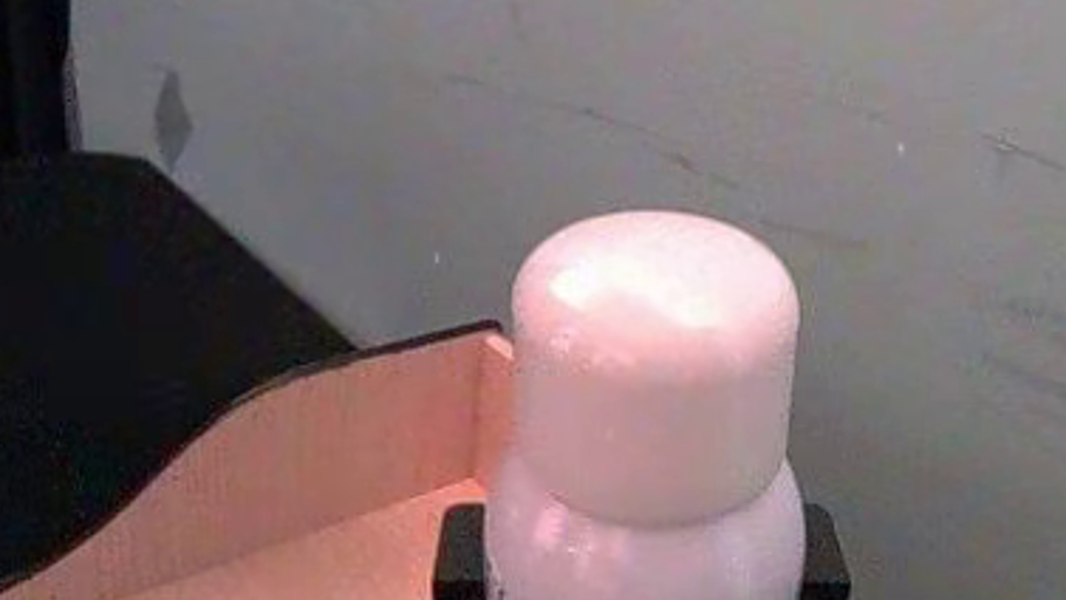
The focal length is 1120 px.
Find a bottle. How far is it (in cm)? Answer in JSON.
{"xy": [643, 513], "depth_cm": 12.5}
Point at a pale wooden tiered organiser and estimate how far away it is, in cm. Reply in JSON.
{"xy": [292, 522], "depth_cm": 32.9}
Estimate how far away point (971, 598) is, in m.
0.34
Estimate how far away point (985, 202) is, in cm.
30.9
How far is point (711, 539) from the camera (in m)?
0.13
